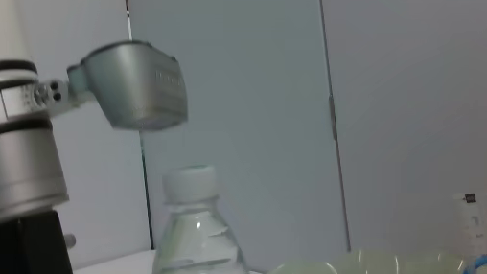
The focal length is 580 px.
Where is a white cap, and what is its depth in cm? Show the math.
Position in the image: (190, 185)
Edge pixels: (164, 188), (216, 181)
Size in pixels = sqrt((216 - 164)^2 + (188 - 181)^2) = 52 px
Real size ≈ 3.0 cm
Distance = focal length * real size / size in pixels = 580 * 3.0 / 52 = 33.5 cm
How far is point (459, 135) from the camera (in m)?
0.514
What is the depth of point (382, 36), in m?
0.564
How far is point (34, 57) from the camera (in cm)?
82.9
